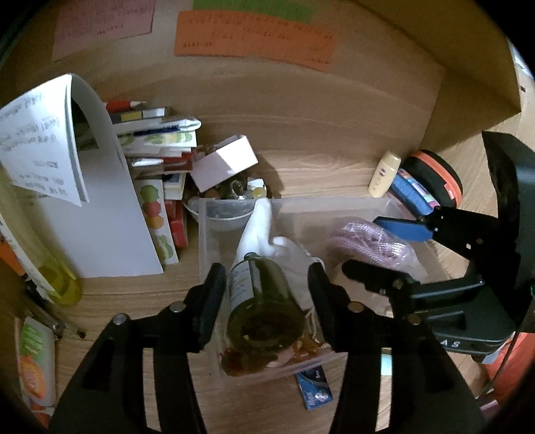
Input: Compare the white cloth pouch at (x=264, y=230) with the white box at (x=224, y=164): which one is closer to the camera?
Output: the white cloth pouch
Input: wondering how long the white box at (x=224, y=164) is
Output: 7.1 cm
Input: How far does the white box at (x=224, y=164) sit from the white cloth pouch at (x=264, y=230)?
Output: 9.0 cm
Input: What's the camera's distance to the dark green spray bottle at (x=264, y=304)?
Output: 8.6 cm
